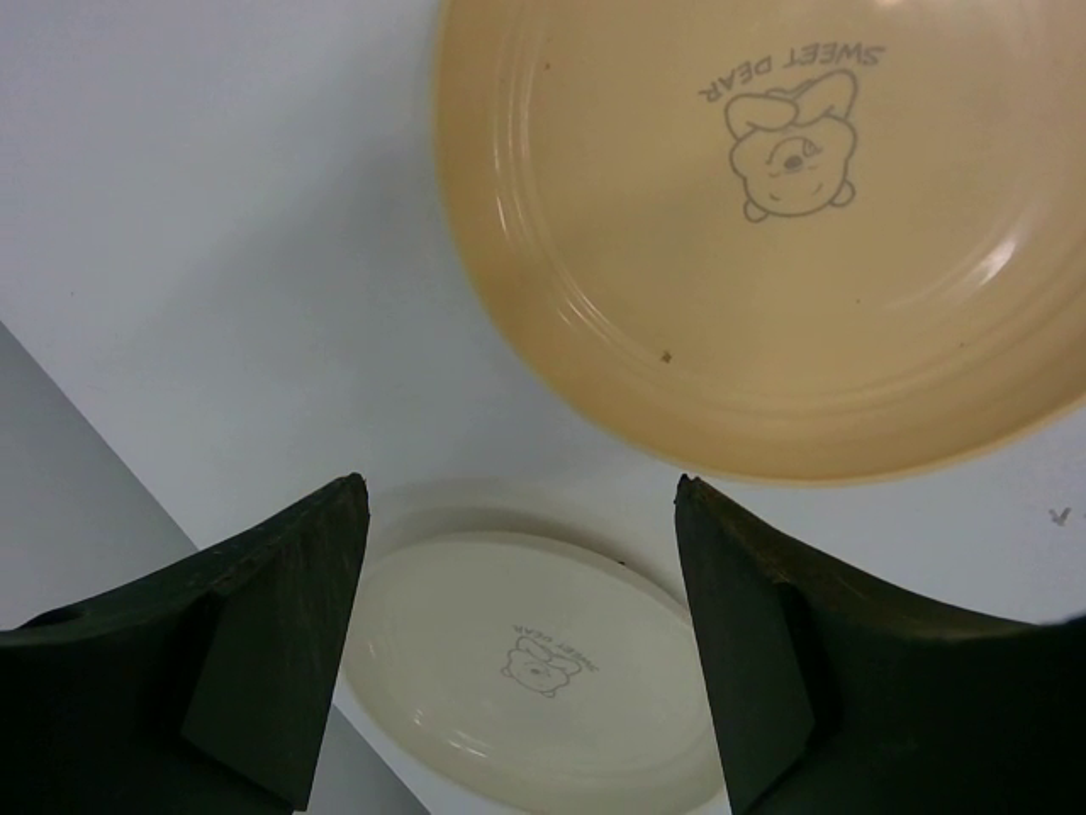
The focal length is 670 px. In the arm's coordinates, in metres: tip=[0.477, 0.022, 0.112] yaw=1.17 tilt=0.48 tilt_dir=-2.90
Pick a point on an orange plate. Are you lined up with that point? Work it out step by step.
Orange plate: at (764, 223)
Going straight down, the gripper lands at: (605, 347)
Gap right in the picture ~ 0.045 m
Gap up in the picture ~ 0.042 m
Picture right, in the arm's axes = (cos(yaw), sin(yaw)) = (cos(1.17), sin(1.17)) = (0.390, 0.921)
Picture up, in the arm's axes = (-sin(yaw), cos(yaw)) = (-0.921, 0.390)
Move = gap right * picture right + gap up * picture up = 0.045 * (0.390, 0.921) + 0.042 * (-0.921, 0.390) = (-0.021, 0.058) m
Target = tip + move = (0.477, 0.022) + (-0.021, 0.058) = (0.456, 0.080) m
Length of the move = sqrt((-0.021)**2 + 0.058**2) = 0.062 m
Lined up (within 0.02 m)? 0.062 >= 0.02, so no
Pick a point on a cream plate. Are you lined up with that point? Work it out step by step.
Cream plate: at (543, 681)
Going straight down, the gripper lands at: (605, 347)
Gap right in the picture ~ -0.029 m
Gap up in the picture ~ -0.191 m
Picture right, in the arm's axes = (cos(yaw), sin(yaw)) = (cos(1.17), sin(1.17)) = (0.390, 0.921)
Picture up, in the arm's axes = (-sin(yaw), cos(yaw)) = (-0.921, 0.390)
Move = gap right * picture right + gap up * picture up = -0.029 * (0.390, 0.921) + (-0.191) * (-0.921, 0.390) = (0.165, -0.101) m
Target = tip + move = (0.477, 0.022) + (0.165, -0.101) = (0.642, -0.079) m
Length of the move = sqrt(0.165**2 + (-0.101)**2) = 0.193 m
Lined up (within 0.02 m)? 0.193 >= 0.02, so no
